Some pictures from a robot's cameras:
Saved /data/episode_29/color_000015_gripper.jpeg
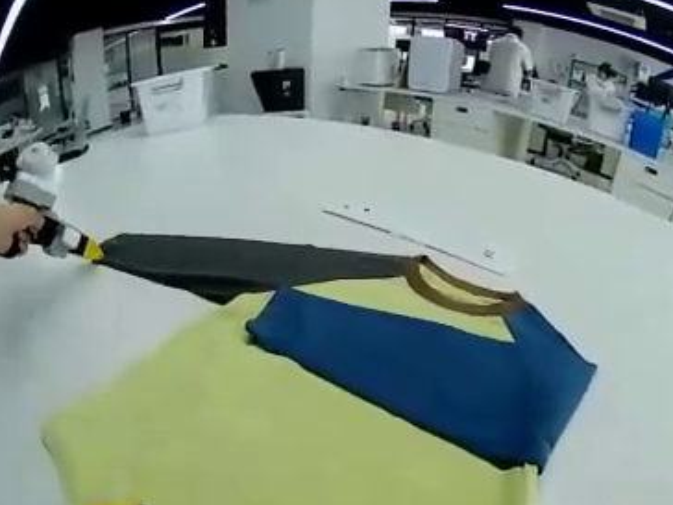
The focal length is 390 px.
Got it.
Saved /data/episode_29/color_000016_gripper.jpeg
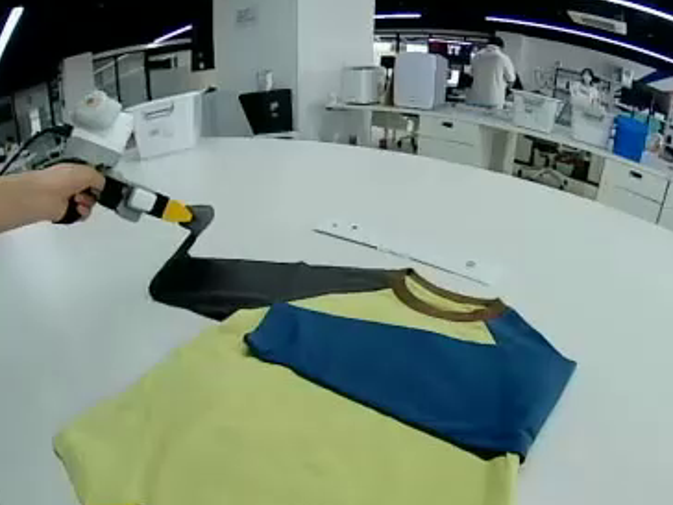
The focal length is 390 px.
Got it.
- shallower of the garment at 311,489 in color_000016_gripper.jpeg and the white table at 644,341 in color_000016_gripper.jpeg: The garment.
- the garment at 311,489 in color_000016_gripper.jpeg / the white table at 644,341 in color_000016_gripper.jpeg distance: 0.42 m.
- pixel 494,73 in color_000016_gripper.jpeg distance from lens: 3.83 m.
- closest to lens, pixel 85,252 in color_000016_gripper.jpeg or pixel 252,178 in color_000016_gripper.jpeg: Pixel 85,252 in color_000016_gripper.jpeg.
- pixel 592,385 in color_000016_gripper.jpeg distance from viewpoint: 0.31 m.
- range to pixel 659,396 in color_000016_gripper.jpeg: 0.28 m.
